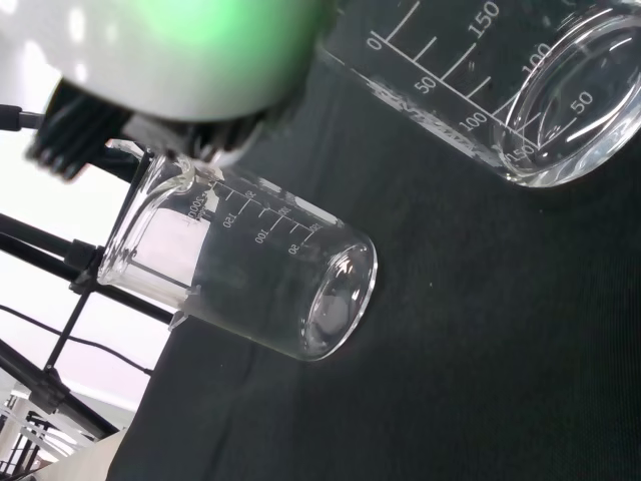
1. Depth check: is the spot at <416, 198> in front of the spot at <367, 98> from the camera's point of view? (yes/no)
Yes.
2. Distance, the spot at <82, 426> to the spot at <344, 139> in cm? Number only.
48
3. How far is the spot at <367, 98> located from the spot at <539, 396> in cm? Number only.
25
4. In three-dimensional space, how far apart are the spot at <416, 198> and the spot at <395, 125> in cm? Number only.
7
